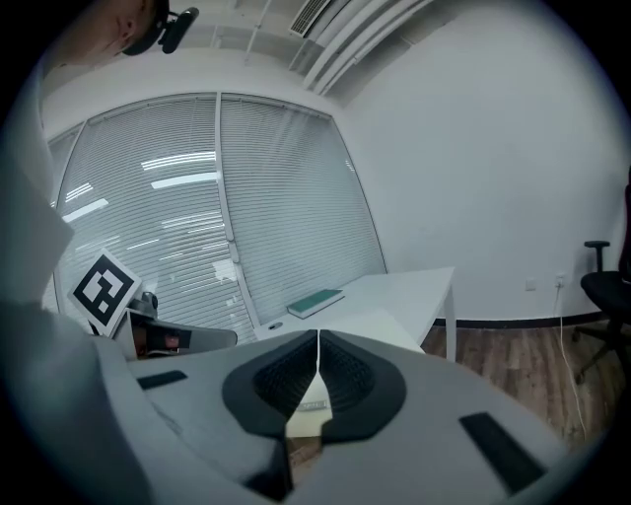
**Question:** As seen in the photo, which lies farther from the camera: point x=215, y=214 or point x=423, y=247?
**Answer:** point x=423, y=247

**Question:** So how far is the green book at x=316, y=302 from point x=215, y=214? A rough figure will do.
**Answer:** 645 millimeters

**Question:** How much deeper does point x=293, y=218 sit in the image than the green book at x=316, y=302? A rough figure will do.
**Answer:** 194 millimeters

